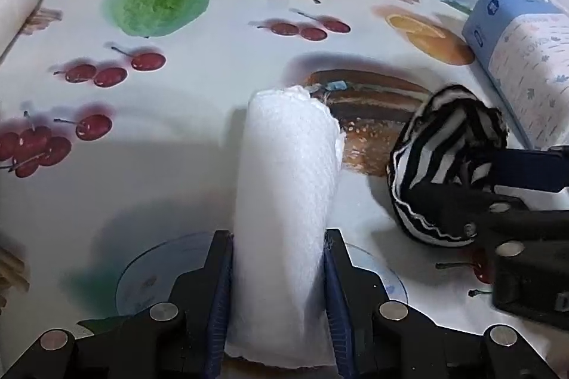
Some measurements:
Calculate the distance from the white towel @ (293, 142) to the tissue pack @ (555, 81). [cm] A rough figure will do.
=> 17
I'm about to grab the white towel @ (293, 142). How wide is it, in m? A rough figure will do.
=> 0.03
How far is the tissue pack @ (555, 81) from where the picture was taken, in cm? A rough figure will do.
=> 17
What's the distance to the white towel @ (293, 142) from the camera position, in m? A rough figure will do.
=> 0.13
